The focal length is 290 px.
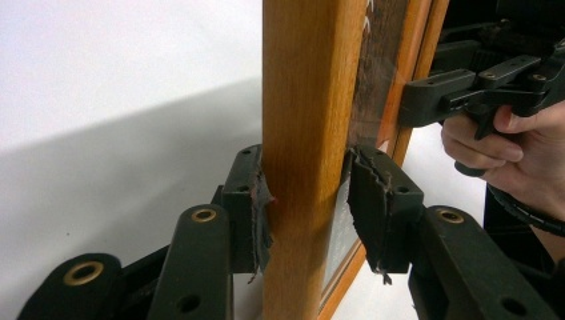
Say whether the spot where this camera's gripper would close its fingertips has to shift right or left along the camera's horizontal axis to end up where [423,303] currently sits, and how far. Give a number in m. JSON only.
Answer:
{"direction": "right", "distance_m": 0.023}

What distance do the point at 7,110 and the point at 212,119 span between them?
0.384ft

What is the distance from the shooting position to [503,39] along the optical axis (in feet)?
0.613

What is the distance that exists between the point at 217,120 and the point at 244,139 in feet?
0.083

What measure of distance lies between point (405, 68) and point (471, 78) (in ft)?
0.140

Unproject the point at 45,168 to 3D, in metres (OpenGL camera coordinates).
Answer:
(-0.121, -0.004, -0.146)

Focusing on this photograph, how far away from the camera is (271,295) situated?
0.110 meters

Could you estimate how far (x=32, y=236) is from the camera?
128 millimetres

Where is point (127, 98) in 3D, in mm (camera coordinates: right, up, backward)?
(-106, 43, -196)

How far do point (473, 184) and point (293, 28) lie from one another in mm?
425

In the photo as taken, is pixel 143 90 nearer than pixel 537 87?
No

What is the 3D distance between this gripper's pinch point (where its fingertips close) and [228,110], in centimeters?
14.6

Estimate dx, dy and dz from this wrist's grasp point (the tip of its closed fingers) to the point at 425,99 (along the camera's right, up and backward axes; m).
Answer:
(0.062, 0.038, -0.030)

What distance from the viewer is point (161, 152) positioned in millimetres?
185

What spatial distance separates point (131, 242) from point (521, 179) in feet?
0.923

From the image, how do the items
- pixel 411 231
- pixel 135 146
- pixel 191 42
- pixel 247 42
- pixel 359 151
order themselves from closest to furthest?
pixel 411 231 → pixel 359 151 → pixel 135 146 → pixel 191 42 → pixel 247 42

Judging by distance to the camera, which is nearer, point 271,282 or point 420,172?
point 271,282

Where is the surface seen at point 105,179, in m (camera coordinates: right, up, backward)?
(-0.097, -0.010, -0.158)

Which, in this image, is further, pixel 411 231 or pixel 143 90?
pixel 143 90

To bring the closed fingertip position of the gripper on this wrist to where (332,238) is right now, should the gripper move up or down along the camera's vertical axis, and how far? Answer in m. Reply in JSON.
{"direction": "down", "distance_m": 0.019}

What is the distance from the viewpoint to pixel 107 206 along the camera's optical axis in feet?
0.493

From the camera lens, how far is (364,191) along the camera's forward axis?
8.5cm

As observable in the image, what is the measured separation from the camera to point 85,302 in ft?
0.160

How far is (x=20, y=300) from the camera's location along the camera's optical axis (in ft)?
0.377

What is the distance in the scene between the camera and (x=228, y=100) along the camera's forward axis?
0.247 meters

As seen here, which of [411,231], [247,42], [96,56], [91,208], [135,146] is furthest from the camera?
[247,42]

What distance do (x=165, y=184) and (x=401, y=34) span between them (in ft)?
0.483
